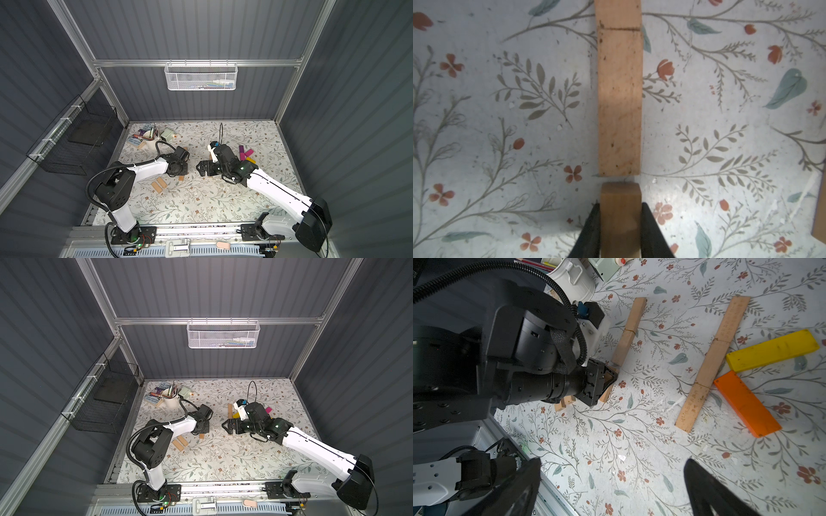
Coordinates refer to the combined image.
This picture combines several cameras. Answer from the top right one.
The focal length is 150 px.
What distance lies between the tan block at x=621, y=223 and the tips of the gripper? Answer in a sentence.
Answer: From the fingertips, the distance to the tan block at x=621, y=223 comes to 12 mm.
